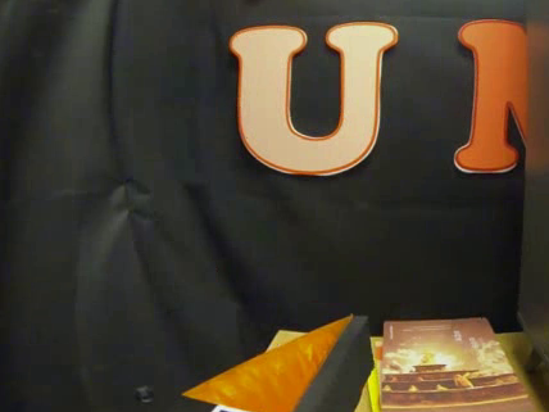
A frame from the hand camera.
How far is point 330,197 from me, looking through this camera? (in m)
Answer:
0.752 m
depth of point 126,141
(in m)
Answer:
0.844 m
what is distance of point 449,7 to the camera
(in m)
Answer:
0.599 m
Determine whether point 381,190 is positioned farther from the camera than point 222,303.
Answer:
no
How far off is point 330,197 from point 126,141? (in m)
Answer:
0.457 m
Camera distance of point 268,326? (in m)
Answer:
0.897 m
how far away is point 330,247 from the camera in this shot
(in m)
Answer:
0.775 m
